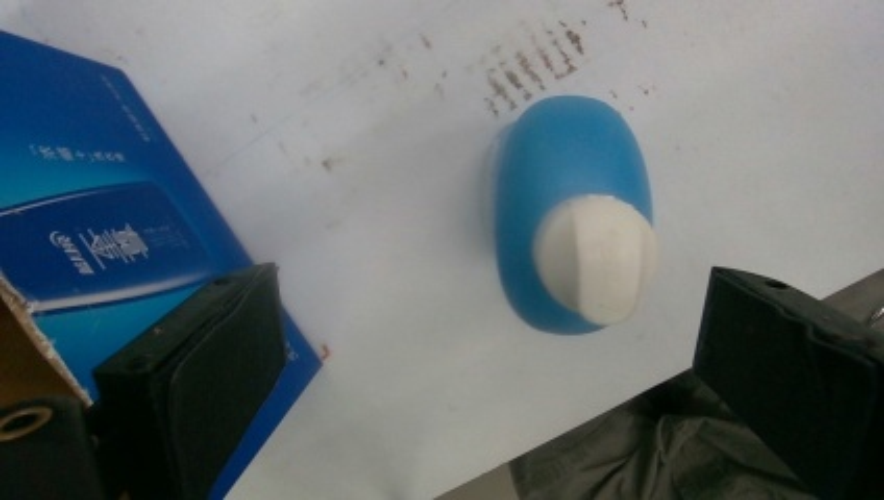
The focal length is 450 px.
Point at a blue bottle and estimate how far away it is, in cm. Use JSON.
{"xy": [576, 240], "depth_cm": 11.8}
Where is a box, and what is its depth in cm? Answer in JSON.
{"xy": [117, 238], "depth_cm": 21.9}
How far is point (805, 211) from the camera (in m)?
0.303
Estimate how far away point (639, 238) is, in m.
0.118
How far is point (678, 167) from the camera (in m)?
0.300
